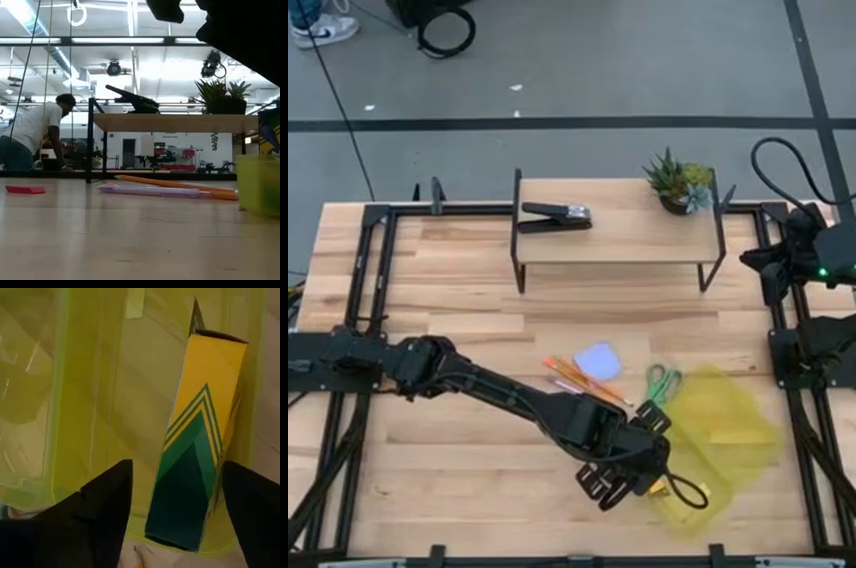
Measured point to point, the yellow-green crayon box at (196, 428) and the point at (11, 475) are 219 millimetres apart.
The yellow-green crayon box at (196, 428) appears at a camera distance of 95 millimetres.
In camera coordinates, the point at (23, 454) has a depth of 247 millimetres.
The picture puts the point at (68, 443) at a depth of 226 millimetres.
